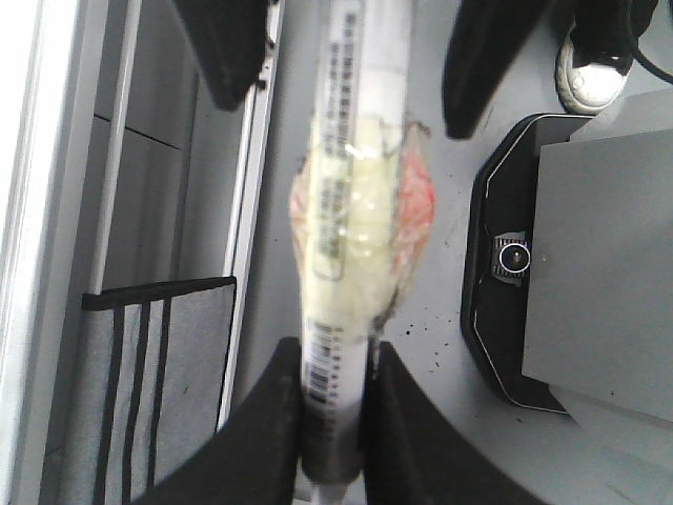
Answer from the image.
The spot at column 474, row 375 — depth?

0.999 metres.

What's the z-distance of the spot at column 584, row 274 from the camera?

0.670 metres.

What depth would a depth sensor at the camera report for the spot at column 16, row 412?

0.271 metres.

The spot at column 205, row 79 is how far from the camera?

0.089 metres.

